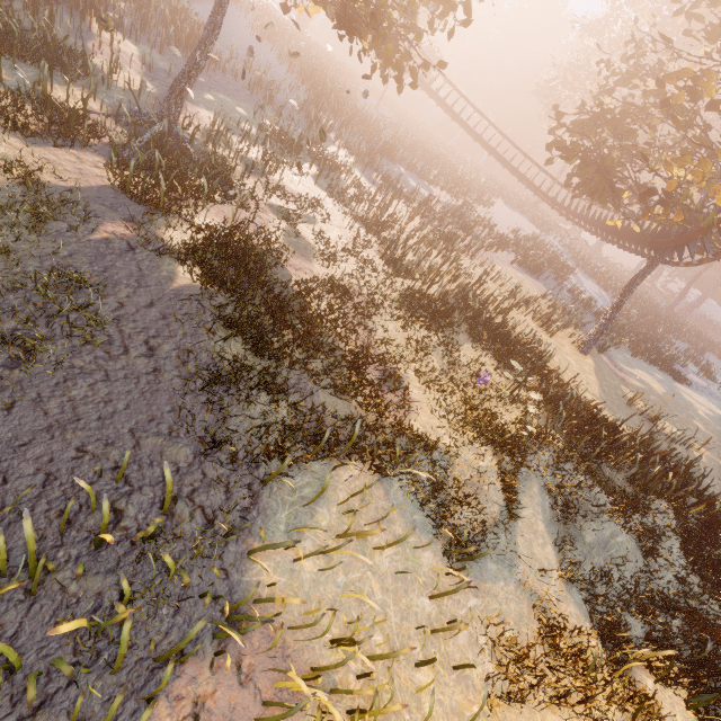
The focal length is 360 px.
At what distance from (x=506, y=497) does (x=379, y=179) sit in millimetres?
21422

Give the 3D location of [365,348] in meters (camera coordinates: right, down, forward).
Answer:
(0.16, -0.36, 11.03)

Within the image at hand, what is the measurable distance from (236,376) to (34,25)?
15.0 metres

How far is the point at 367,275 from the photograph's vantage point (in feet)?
49.3

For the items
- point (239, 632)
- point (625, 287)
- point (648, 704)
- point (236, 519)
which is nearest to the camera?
point (239, 632)

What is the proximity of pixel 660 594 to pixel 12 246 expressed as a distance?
1853 cm

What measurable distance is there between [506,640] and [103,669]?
7.66m

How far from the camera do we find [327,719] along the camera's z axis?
5418 mm

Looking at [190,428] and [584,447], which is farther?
[584,447]

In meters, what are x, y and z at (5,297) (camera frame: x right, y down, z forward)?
(-6.52, -1.15, 6.61)

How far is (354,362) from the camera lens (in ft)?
34.4

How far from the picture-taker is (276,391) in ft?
26.4

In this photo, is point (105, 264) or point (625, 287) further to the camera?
point (625, 287)

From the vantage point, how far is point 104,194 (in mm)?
9883

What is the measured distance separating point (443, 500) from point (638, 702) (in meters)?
5.44

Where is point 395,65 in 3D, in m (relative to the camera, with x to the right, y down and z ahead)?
(1.25, -10.39, 12.72)

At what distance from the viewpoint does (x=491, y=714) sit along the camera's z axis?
6.69 meters

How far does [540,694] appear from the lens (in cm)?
733

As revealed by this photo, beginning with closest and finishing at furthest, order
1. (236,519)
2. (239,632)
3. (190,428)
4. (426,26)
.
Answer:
(239,632) < (236,519) < (190,428) < (426,26)

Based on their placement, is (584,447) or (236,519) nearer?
(236,519)

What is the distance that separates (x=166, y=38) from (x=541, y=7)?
82.8 m

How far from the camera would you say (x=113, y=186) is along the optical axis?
10203 mm

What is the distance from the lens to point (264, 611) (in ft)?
18.3
